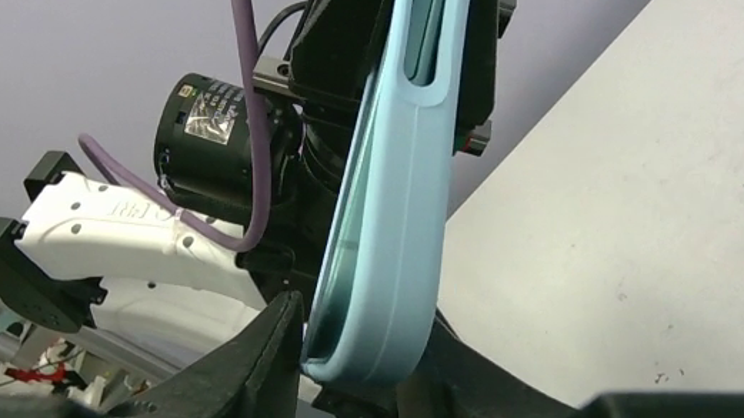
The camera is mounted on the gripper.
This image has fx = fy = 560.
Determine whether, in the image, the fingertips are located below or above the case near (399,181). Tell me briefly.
The fingertips appear below the case near (399,181) in the image.
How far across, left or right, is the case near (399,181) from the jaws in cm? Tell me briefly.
Approximately 1 centimetre to the right.
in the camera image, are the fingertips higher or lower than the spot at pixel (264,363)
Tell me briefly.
The fingertips are higher in the camera image.
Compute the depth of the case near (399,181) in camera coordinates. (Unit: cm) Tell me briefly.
I'd say 8 centimetres.
